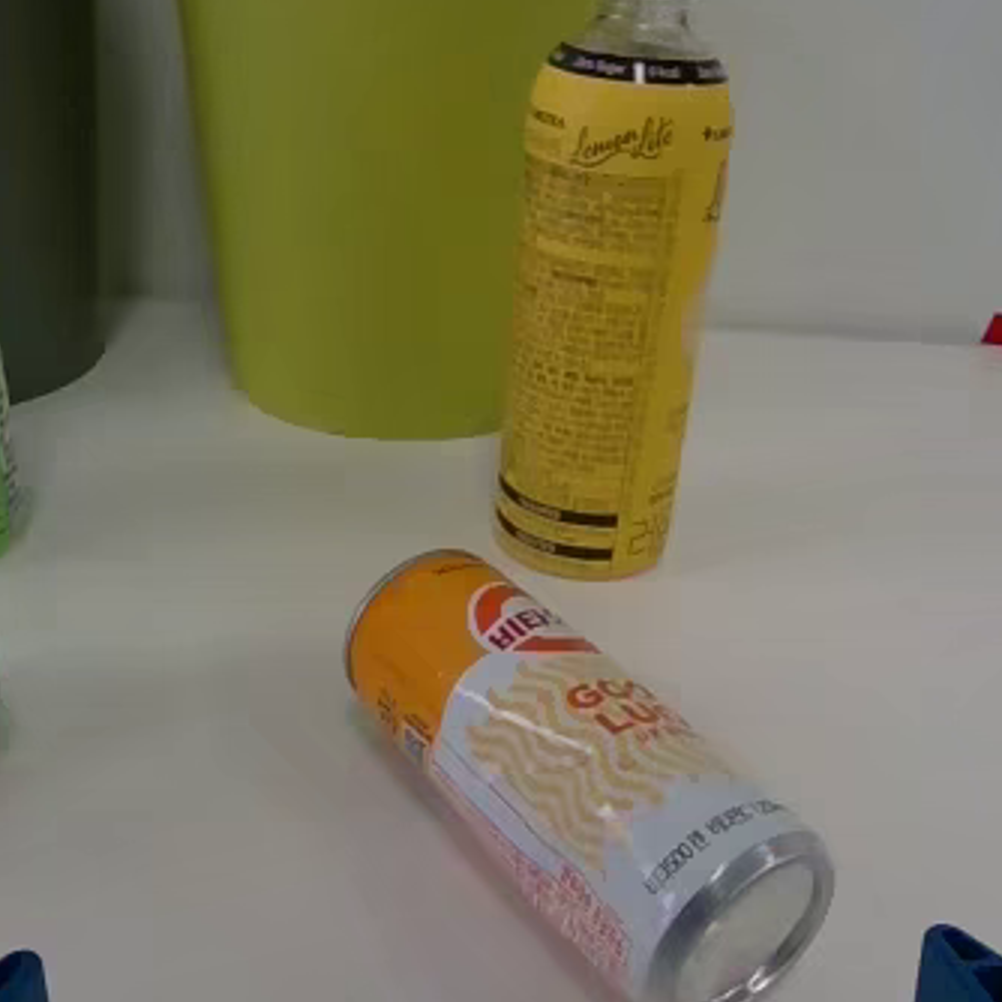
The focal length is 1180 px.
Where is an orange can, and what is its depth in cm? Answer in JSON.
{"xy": [670, 874], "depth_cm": 23.2}
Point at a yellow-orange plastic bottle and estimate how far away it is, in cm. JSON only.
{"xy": [625, 145], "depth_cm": 33.7}
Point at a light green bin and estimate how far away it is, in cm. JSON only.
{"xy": [367, 40], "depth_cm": 41.8}
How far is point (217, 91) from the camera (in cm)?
45.3
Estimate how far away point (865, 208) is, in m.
0.633
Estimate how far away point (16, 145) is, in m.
0.465
